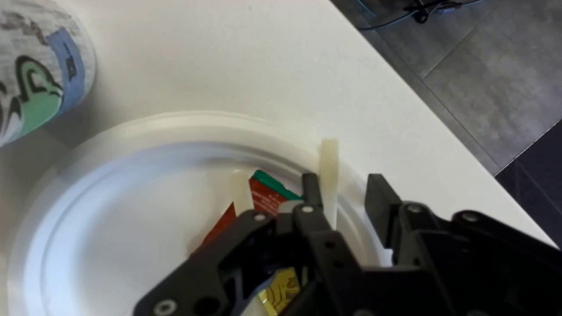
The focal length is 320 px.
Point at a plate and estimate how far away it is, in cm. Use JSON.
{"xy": [129, 202], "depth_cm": 18.5}
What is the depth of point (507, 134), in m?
1.05
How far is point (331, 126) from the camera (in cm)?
18.0
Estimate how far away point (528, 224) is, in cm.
20.7
